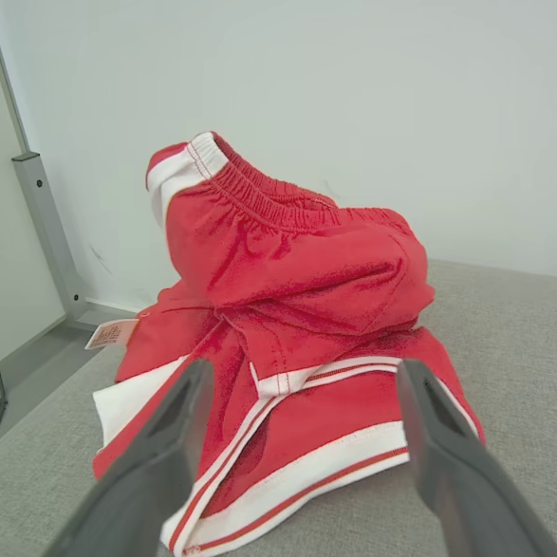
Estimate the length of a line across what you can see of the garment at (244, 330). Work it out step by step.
Actual size ≈ 20.3 cm
Endpoints: (160, 152), (322, 492)
Size in the image = √((322 - 160)² + (492 - 152)²) = 377 px
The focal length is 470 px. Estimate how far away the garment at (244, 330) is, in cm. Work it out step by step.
Depth = focal length × actual size / size in the image = 470 × 20.3 / 377 = 25.3 cm
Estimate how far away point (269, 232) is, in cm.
28.3
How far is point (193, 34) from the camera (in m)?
0.582
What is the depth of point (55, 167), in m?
0.761
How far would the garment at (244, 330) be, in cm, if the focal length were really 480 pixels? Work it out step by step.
Depth = focal length × actual size / size in the image = 480 × 20.3 / 377 = 25.8 cm
